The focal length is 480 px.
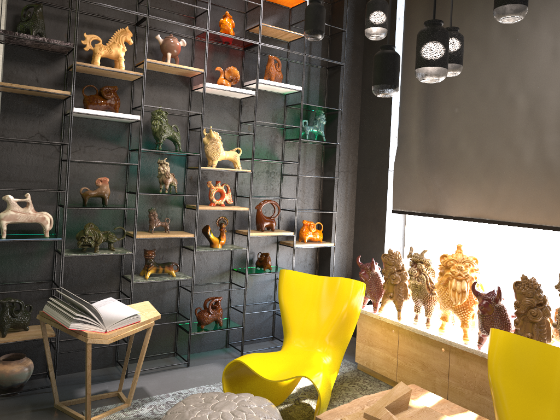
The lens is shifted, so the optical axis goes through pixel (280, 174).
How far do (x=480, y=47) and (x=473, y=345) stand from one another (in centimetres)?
230

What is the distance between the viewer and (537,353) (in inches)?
85.9

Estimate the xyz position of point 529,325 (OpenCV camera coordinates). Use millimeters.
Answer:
(1455, 880, 2825)

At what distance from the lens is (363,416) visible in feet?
8.34

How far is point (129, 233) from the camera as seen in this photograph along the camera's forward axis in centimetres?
378

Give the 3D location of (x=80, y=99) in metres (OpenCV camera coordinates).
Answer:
(-1.52, -0.57, 3.67)

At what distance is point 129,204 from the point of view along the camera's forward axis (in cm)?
389

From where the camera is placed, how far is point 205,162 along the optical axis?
4.26 m

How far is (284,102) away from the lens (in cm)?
472

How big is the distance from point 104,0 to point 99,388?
2887 mm

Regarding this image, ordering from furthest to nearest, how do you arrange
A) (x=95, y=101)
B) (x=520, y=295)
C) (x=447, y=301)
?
(x=95, y=101), (x=447, y=301), (x=520, y=295)

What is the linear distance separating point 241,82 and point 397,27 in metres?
1.62

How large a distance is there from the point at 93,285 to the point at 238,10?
2.67 m

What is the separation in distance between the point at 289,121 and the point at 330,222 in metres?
1.10

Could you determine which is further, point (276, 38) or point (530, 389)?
point (276, 38)

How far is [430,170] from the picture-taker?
425 cm

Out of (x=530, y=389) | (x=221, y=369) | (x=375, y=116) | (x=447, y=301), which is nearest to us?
(x=530, y=389)

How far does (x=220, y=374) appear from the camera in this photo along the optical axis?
3.81 metres

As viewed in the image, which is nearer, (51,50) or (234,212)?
(51,50)

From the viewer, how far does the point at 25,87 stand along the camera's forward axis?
3.22 metres

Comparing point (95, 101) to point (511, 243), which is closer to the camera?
point (95, 101)

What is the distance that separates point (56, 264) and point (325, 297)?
78.4 inches

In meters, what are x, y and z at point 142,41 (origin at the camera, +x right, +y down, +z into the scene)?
(-1.12, -1.08, 3.92)
